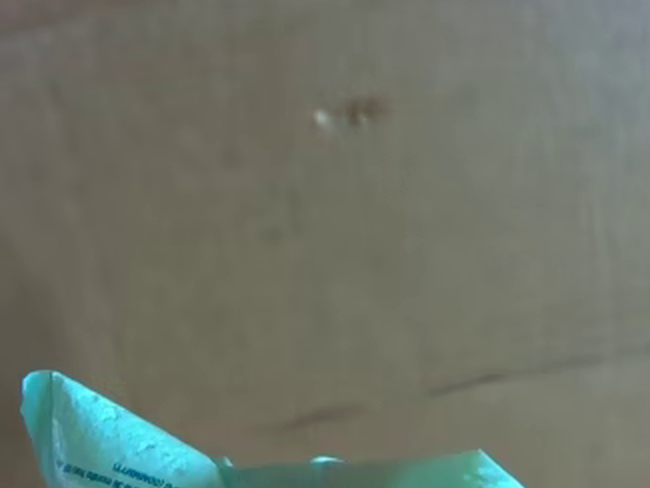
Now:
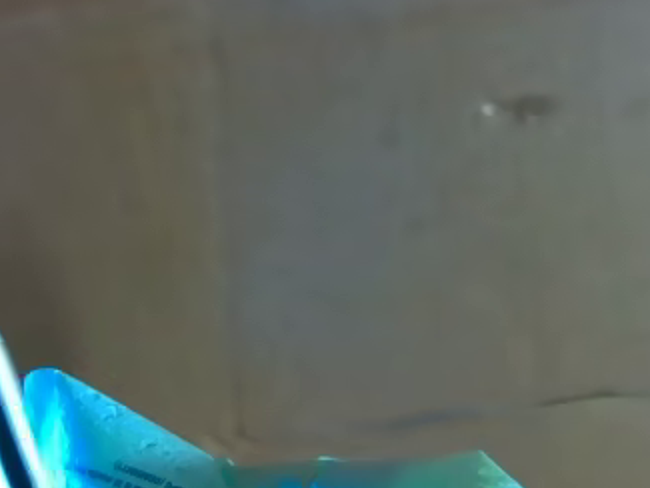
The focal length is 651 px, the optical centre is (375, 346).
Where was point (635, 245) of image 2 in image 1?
[489, 230]
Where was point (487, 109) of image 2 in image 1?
[320, 116]
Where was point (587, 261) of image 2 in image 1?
[445, 251]
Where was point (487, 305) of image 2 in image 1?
[357, 303]
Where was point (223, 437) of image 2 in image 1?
hidden
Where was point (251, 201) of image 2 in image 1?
[117, 230]
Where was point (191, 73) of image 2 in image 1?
[39, 117]
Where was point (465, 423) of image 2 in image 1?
[357, 418]
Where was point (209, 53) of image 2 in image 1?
[51, 97]
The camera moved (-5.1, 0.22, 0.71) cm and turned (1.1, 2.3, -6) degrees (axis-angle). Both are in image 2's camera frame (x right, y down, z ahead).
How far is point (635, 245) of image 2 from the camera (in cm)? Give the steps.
In image 1: (489, 230)
Lens distortion: small
With the camera's turn undone = (489, 230) rotated by (-1.1, -2.3, 6) degrees = (473, 255)
Parallax in x = 473 - 635 = -162 px
Pixels from centre = 473 - 375 = 98 px
Depth = (focal length * move right - pixels from centre * move ahead) / parallax = (651 * (-5.1) - 98 * 0.71) / (-162) = (-3320.1 - 69.58) / (-162) = -3389.68 / (-162) = 20.9 cm
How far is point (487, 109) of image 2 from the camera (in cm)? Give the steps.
In image 1: (320, 116)
Lens distortion: small
With the camera's turn undone = (320, 116) rotated by (-1.1, -2.3, 6) degrees = (318, 123)
Parallax in x = 318 - 487 = -169 px
Pixels from centre = 318 - 375 = -57 px
Depth = (focal length * move right - pixels from centre * move ahead) / parallax = (651 * (-5.1) - (-57) * 0.71) / (-169) = (-3320.1 - (-40.47)) / (-169) = -3279.63 / (-169) = 19.4 cm
